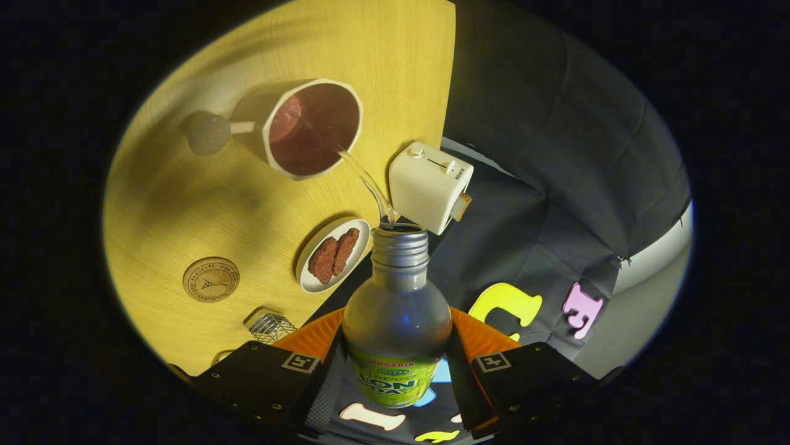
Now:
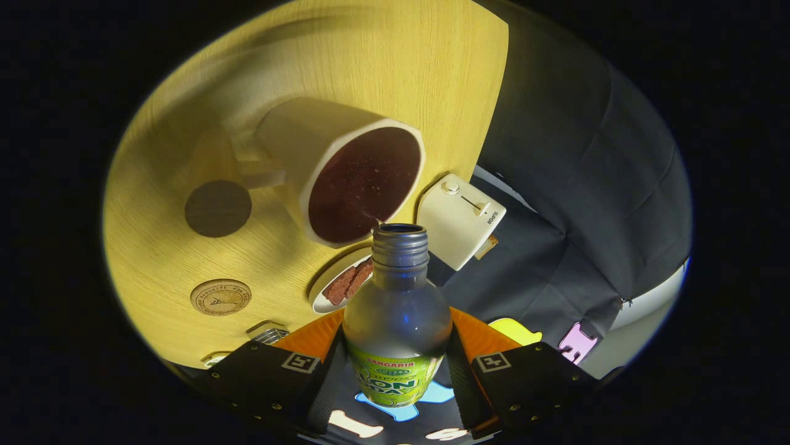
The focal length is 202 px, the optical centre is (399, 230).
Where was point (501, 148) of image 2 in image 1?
[466, 118]
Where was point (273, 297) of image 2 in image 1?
[262, 277]
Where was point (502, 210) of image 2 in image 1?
[469, 167]
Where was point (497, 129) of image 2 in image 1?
[459, 101]
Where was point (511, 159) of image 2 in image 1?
[477, 128]
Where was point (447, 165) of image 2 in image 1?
[411, 134]
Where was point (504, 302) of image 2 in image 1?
[495, 267]
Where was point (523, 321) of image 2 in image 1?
[519, 285]
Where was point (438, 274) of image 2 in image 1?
hidden
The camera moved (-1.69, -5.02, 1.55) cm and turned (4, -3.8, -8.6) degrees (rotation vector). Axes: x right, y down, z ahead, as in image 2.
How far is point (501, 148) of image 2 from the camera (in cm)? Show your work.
Match in image 1: (466, 118)
Lens distortion: too large to triangulate
Depth by eye ≈ 66.9 cm
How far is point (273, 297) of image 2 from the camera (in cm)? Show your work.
Match in image 1: (262, 277)
Lens distortion: too large to triangulate
Depth by eye ≈ 26.9 cm
